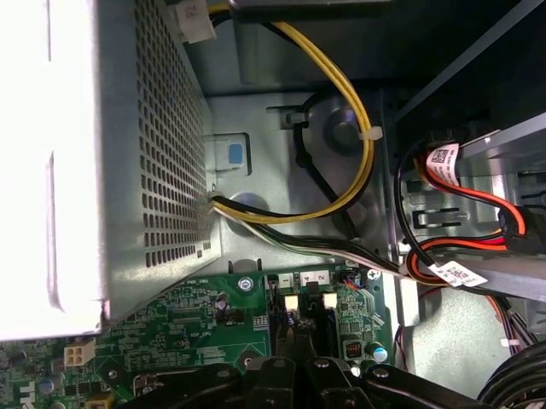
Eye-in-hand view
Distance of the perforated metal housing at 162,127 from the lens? It's roughly 93 millimetres from the lens.
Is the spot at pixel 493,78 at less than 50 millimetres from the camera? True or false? false
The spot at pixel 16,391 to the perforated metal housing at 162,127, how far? Roughly 188 millimetres.
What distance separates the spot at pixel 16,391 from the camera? The camera is 183 millimetres from the spot at pixel 16,391.
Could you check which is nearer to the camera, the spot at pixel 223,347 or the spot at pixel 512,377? The spot at pixel 512,377 sits closer.
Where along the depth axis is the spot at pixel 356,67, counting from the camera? That's 182 millimetres.
